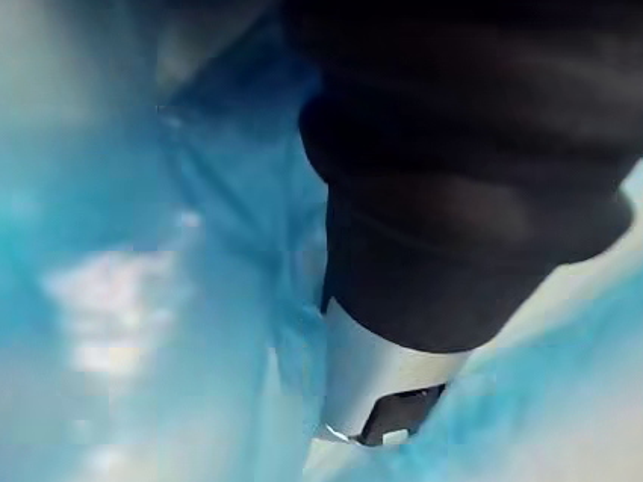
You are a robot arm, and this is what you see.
Input: How far does the camera sit from the spot at pixel (41, 274)? Report lengths in cm. Number only.
Output: 12.9
Input: Distance from the spot at pixel (283, 97) to the spot at pixel (41, 274)? Report lengths in cm. Number only.
Output: 8.4
Input: how far the spot at pixel (434, 98) from the spot at pixel (366, 194)
Report lengths in cm. Number only.
Output: 1.9
Input: Give the depth of the spot at pixel (283, 97) relative to the camera. Report lengths in cm. Number only.
Output: 11.3
Input: How long would a straight line from the spot at pixel (55, 236) to the spot at pixel (257, 6) be? Report lengths in cm. Number only.
Output: 8.3
